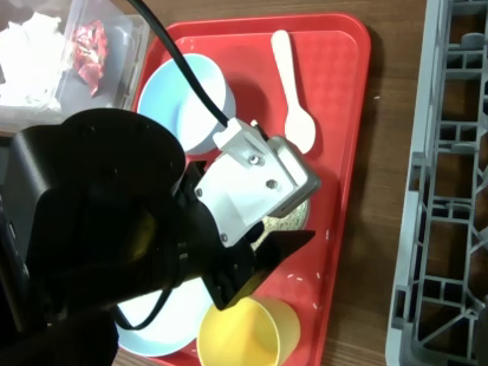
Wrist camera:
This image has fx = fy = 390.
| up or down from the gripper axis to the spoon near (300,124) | down |
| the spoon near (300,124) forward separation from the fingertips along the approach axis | 33.0 cm |
